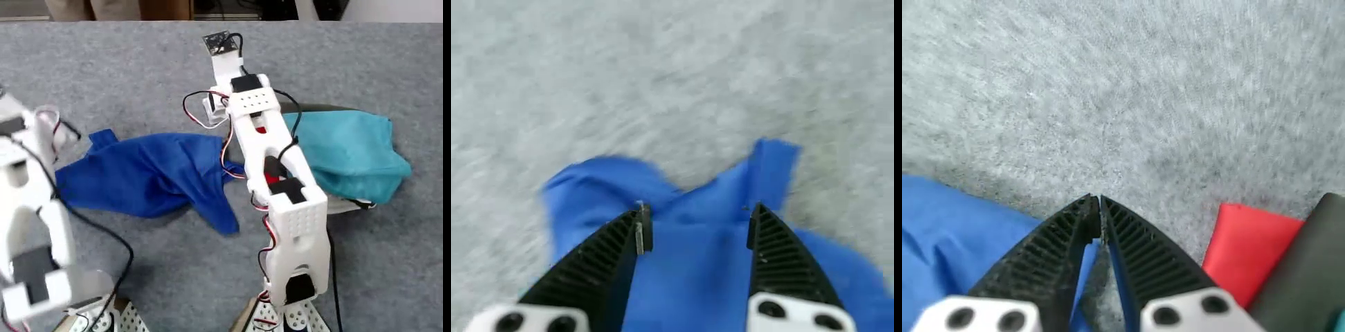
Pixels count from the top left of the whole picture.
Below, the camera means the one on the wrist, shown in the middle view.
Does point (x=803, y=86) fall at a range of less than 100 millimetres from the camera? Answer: no
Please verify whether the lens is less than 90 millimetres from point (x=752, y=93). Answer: no
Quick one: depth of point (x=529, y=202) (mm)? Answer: 192
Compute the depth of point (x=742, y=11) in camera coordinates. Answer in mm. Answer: 191
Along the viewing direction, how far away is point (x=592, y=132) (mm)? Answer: 195
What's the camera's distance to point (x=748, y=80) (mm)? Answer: 198
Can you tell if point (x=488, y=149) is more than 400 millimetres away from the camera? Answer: no
